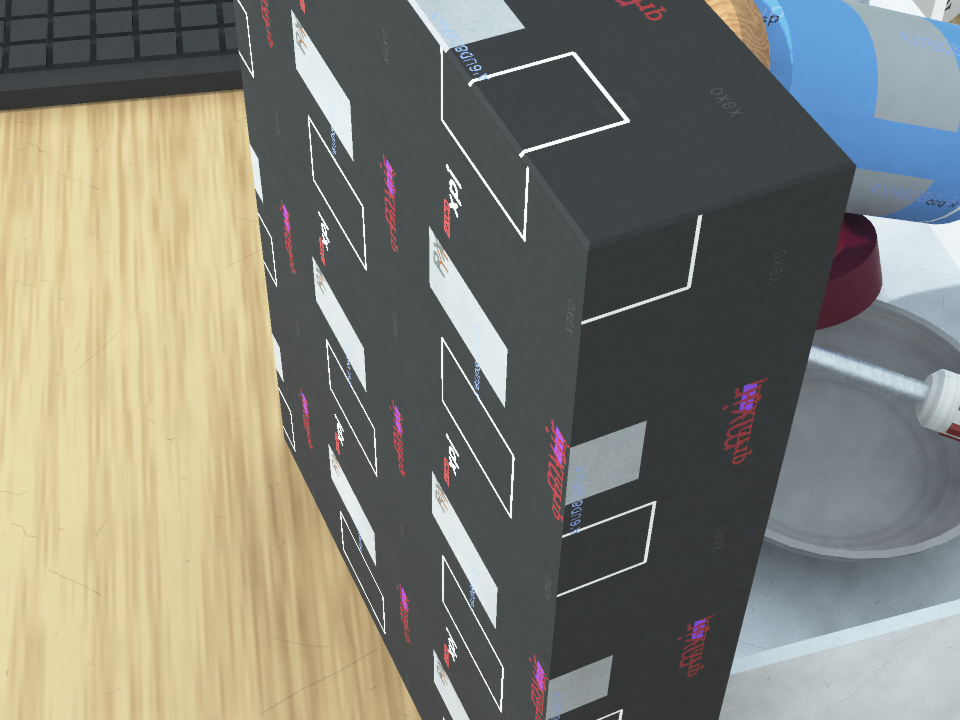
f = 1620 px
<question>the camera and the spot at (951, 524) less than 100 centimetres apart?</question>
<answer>Yes</answer>
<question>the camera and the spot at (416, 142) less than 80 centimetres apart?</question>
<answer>Yes</answer>
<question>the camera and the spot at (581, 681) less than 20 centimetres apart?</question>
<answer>No</answer>
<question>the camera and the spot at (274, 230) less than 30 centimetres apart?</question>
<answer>No</answer>
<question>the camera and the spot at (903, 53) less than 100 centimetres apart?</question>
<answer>Yes</answer>
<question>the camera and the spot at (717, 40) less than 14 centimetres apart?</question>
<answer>No</answer>
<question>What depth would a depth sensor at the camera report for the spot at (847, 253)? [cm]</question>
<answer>Estimated at 57.4 centimetres.</answer>
